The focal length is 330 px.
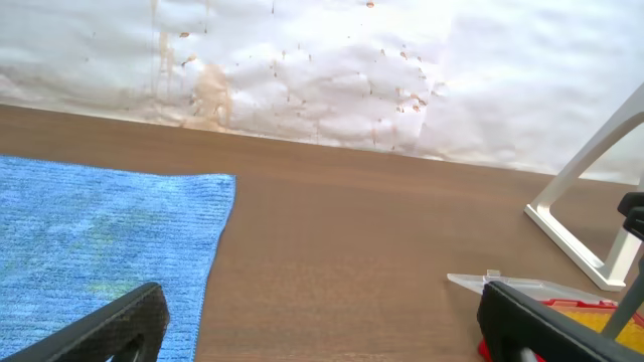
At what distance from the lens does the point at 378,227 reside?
428 mm

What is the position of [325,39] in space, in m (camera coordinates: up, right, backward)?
(0.240, 0.018, -0.547)

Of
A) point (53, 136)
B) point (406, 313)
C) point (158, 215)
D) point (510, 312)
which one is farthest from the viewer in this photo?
point (53, 136)

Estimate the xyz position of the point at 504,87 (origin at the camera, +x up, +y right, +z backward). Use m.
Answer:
(0.177, 0.355, -0.606)

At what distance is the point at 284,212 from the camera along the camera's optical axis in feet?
1.383

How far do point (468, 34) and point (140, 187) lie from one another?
570 mm

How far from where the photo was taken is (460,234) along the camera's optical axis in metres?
0.445

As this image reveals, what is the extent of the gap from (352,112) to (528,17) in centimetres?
33.7

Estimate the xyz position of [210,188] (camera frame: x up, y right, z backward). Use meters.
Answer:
(-0.008, -0.136, -0.425)

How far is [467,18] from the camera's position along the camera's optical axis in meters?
0.547

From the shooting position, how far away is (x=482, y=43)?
566mm

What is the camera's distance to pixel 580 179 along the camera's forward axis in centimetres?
68.9

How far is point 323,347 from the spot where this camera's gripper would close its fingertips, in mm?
202

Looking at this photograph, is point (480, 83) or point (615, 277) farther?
point (480, 83)

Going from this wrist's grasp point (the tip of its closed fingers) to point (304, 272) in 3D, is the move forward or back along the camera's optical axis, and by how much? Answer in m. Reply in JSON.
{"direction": "forward", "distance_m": 0.243}

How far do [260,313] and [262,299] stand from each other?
1.5 centimetres

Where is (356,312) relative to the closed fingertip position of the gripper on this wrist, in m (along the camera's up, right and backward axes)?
(-0.086, 0.039, -0.210)

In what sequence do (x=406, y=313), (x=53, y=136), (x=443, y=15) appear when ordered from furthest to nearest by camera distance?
(x=443, y=15) > (x=53, y=136) > (x=406, y=313)

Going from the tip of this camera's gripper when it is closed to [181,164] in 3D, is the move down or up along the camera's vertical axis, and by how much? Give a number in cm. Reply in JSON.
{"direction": "up", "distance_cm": 6.3}

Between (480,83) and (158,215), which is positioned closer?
(158,215)

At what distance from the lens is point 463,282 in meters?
0.365

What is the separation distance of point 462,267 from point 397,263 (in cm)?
8.1

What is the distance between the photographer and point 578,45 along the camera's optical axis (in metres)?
0.579

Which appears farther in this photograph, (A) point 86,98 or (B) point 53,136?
(A) point 86,98

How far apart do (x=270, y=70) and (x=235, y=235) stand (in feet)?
1.052

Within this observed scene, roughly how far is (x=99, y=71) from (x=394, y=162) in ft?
1.775

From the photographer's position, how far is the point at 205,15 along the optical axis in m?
0.518
